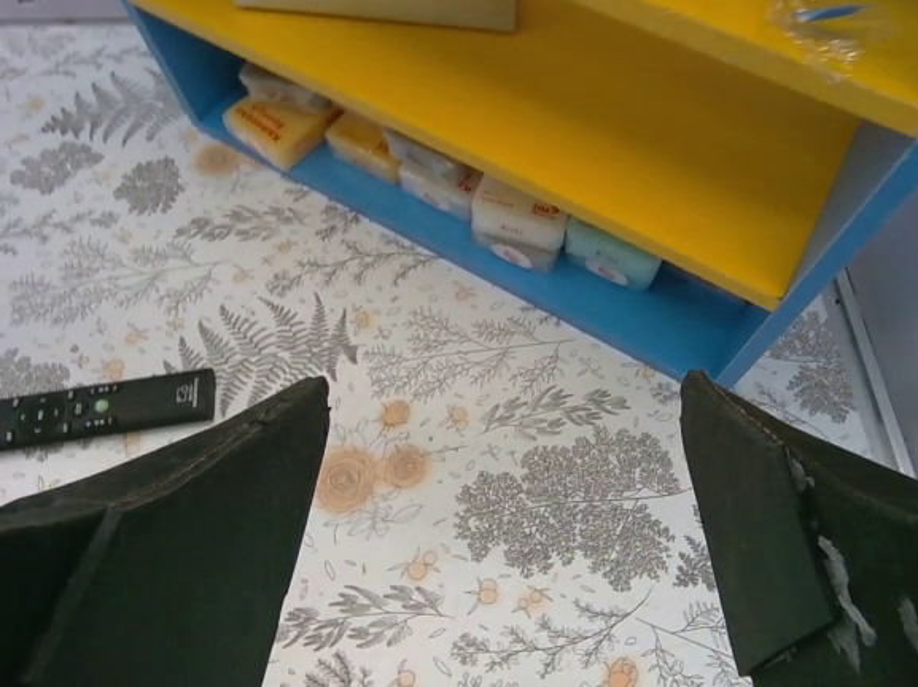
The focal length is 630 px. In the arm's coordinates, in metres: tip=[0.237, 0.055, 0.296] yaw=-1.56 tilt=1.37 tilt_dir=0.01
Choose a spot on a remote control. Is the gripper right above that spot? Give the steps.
Remote control: pixel (171, 399)
Where the gripper would land: (500, 553)
Offset right in the image: about -0.229 m
Offset up in the image: about 0.096 m
Image right, in the arm's axes = (cos(yaw), sin(yaw)) = (cos(-1.56), sin(-1.56)) = (0.011, -1.000)
Image up, in the arm's axes = (-sin(yaw), cos(yaw)) = (1.000, 0.011)
Move = offset right * image right + offset up * image up = -0.229 * (0.011, -1.000) + 0.096 * (1.000, 0.011) = (0.093, 0.230) m
New position = tip + move = (0.237, 0.055) + (0.093, 0.230) = (0.330, 0.285) m
Length of the move = sqrt(0.093^2 + 0.230^2) = 0.248 m
Lined up (within 0.02 m)? 0.248 >= 0.02, so no
